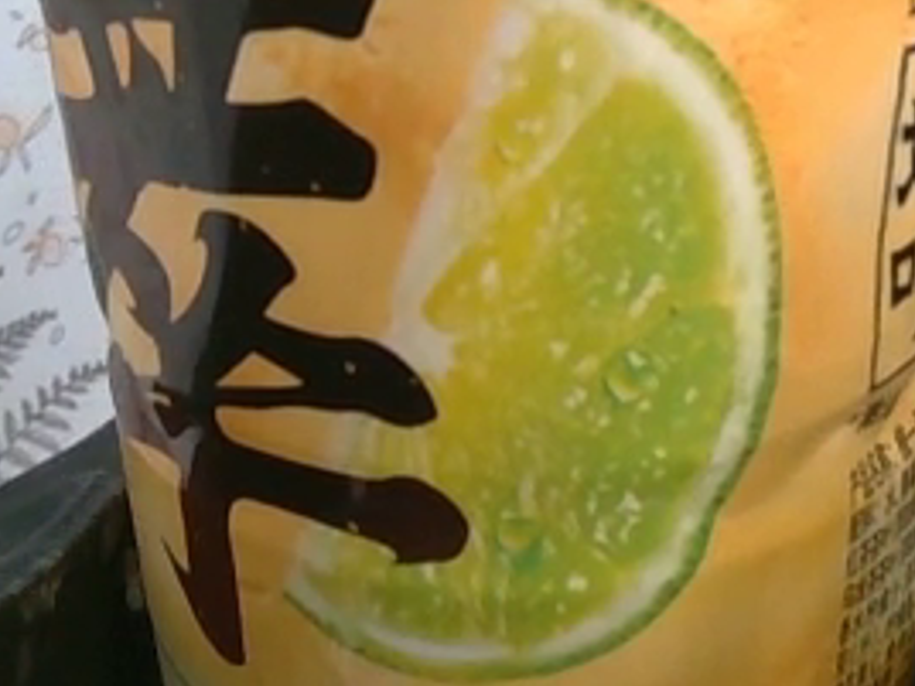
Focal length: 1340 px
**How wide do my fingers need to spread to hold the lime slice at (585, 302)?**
It's about 0.7 inches across.

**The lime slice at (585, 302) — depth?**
That's 2.4 inches.

